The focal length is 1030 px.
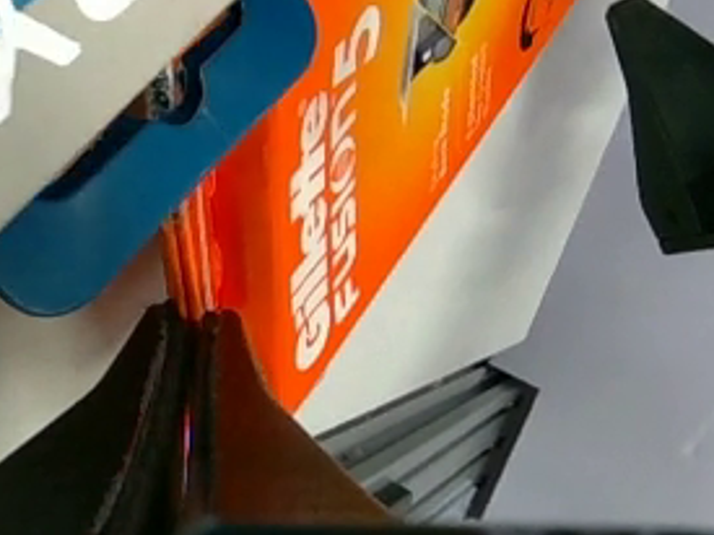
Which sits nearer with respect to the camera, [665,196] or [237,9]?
[237,9]

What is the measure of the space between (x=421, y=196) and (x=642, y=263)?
0.444 metres

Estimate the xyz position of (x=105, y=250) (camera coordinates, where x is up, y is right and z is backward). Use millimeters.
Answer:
(2, -30, -119)

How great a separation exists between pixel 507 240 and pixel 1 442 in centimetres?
30.5

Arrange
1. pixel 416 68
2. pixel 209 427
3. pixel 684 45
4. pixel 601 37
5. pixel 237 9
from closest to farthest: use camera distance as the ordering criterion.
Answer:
1. pixel 209 427
2. pixel 237 9
3. pixel 416 68
4. pixel 684 45
5. pixel 601 37

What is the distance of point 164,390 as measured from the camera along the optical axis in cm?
10.6

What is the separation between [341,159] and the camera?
0.167m

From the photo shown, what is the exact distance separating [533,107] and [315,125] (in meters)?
0.257

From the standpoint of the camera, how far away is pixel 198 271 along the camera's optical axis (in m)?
0.142

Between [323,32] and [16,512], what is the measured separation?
89 mm

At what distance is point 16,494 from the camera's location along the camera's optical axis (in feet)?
0.254

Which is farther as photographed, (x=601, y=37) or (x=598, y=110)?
(x=598, y=110)

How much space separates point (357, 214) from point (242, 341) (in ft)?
0.204

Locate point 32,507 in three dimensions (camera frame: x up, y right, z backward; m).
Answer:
(-0.018, -0.024, -0.075)

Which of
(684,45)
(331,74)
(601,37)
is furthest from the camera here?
(601,37)

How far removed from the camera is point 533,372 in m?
0.661

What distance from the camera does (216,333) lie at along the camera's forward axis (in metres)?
0.126

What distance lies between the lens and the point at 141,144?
0.120 m

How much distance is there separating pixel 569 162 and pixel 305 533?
0.479 m

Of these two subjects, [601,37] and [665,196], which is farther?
[601,37]

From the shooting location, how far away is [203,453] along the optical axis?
3.54 inches

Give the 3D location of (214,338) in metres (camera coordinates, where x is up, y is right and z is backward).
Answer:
(-0.009, -0.018, -0.124)

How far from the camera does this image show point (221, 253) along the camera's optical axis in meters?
0.147
